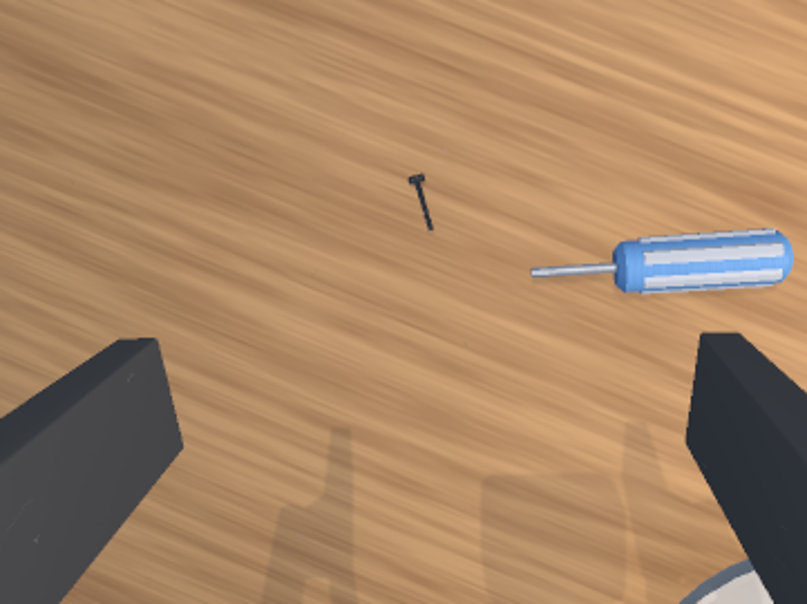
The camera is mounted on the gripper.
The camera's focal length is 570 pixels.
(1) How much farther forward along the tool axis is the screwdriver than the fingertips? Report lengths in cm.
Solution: About 12.0 centimeters.
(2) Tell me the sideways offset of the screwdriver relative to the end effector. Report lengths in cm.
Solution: 9.1 centimeters right.
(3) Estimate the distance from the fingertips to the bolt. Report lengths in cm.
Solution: About 15.4 centimeters.
